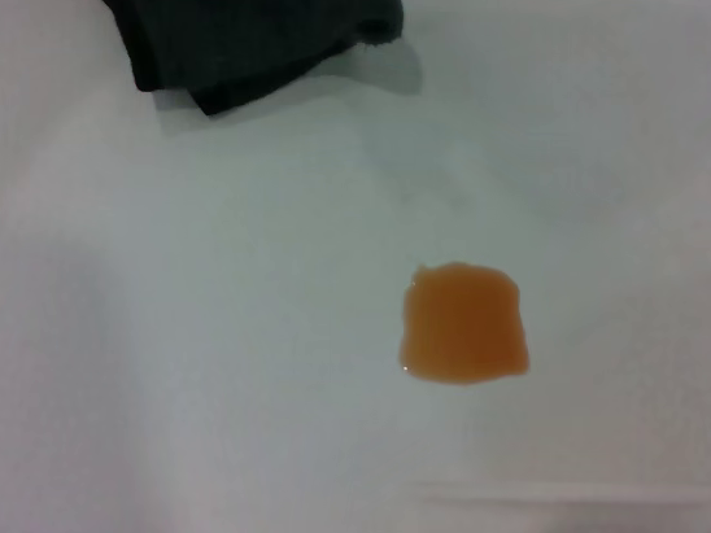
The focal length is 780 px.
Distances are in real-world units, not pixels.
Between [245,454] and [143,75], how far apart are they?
0.445 ft

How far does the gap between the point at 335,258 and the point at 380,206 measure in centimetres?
2.5

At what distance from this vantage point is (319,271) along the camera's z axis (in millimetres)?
260

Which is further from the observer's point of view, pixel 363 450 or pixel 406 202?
pixel 406 202

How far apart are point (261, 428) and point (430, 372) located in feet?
0.18

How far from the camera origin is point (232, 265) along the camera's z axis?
260 millimetres

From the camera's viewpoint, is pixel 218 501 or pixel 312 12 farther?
pixel 312 12

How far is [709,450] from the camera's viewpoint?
24.1cm

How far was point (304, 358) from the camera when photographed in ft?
0.82

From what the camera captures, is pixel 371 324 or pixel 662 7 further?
pixel 662 7

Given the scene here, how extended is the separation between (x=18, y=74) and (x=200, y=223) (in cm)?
8.9

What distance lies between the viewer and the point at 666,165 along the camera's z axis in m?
0.28

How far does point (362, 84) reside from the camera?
286mm

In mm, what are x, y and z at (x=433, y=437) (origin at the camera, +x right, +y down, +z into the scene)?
(24, 52, 241)

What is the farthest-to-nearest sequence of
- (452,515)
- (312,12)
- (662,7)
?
(662,7) → (312,12) → (452,515)

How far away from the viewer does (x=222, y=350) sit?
0.818 ft

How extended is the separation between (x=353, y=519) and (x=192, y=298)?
85mm

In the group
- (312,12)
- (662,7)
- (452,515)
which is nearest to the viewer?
(452,515)

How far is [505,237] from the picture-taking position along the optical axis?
26.5 centimetres

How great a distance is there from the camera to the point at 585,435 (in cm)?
24.2

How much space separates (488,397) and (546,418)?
1.9 cm

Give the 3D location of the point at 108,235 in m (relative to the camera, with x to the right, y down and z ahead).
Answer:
(-0.082, -0.010, 0.263)

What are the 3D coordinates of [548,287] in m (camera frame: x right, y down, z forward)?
(0.064, 0.007, 0.259)
